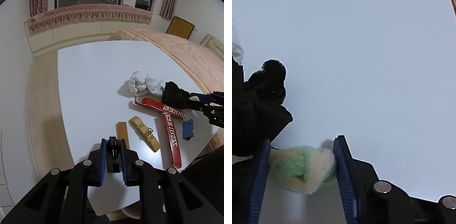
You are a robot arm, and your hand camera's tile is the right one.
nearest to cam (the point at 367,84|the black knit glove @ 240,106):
black knit glove @ 240,106
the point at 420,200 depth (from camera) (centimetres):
8.3
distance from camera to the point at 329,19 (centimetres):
18.2
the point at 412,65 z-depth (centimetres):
16.8
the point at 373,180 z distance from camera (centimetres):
9.1
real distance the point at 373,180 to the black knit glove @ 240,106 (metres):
0.071
